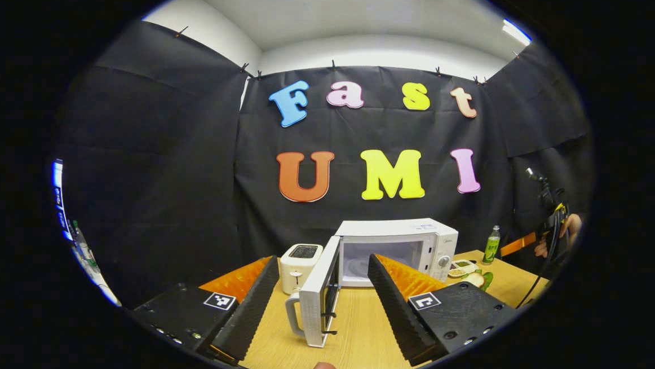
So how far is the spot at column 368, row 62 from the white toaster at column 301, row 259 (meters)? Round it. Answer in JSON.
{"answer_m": 1.45}

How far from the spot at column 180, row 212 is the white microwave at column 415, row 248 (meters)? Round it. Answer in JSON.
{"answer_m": 1.00}

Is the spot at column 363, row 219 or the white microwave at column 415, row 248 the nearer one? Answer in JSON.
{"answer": "white microwave at column 415, row 248"}

